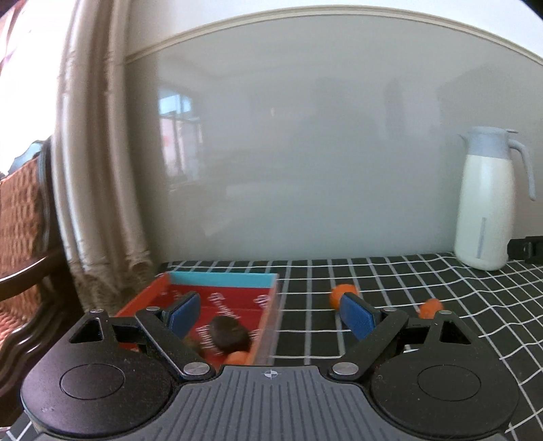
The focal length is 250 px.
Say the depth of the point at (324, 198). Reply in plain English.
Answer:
About 49 cm.
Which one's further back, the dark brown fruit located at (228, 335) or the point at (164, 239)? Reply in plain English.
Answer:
The point at (164, 239) lies farther out.
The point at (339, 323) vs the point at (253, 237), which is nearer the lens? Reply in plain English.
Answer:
Looks like the point at (339, 323).
